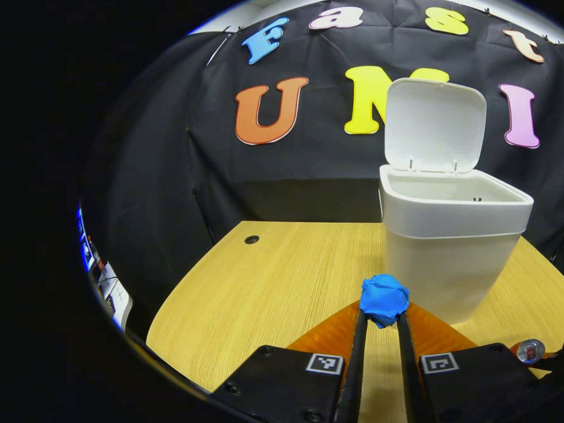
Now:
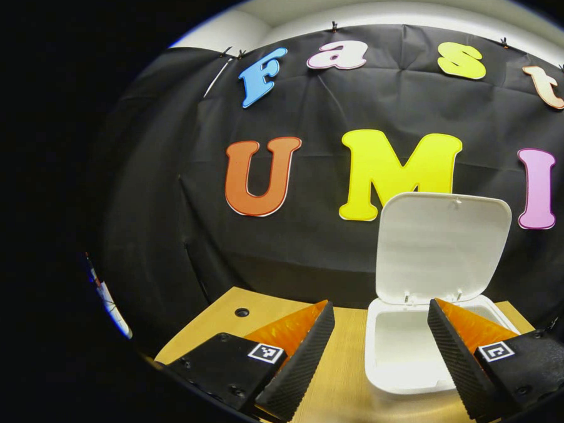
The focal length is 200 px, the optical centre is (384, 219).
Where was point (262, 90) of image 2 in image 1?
[268, 49]
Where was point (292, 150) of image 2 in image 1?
[300, 86]
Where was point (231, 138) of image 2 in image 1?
[239, 88]
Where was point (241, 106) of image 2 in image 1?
[247, 63]
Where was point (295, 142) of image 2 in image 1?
[302, 81]
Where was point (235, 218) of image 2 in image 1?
[245, 149]
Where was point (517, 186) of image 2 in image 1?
[501, 112]
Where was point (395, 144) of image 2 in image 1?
[391, 75]
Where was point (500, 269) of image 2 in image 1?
hidden
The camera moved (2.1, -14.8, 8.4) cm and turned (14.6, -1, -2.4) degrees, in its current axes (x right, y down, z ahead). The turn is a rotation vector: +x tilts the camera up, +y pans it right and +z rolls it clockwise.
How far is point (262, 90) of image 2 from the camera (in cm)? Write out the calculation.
In image 1: (268, 49)
Lens distortion: too large to triangulate
Estimated depth ~ 45.6 cm
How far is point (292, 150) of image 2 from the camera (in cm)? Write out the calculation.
In image 1: (300, 86)
Lens distortion: too large to triangulate
Estimated depth ~ 51.8 cm
